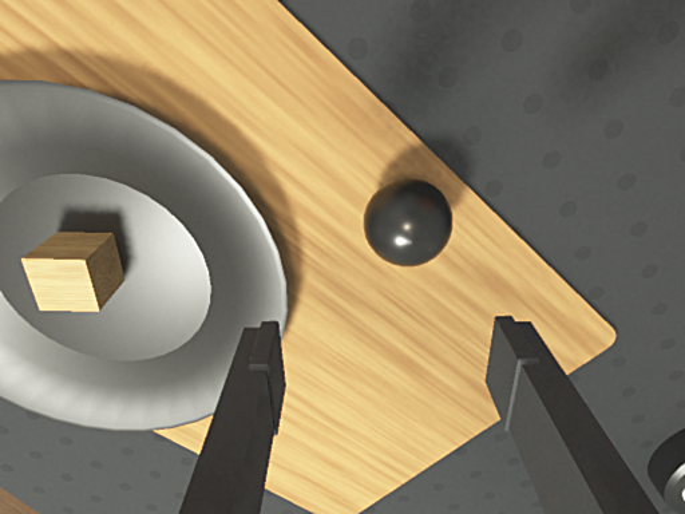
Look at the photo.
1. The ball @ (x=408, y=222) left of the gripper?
No.
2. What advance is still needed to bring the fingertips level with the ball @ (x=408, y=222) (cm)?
7.1
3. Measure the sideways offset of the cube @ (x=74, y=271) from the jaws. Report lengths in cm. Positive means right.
-14.1
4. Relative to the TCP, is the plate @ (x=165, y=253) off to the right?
No.
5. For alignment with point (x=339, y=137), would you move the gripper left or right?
left
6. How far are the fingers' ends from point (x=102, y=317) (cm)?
20.0
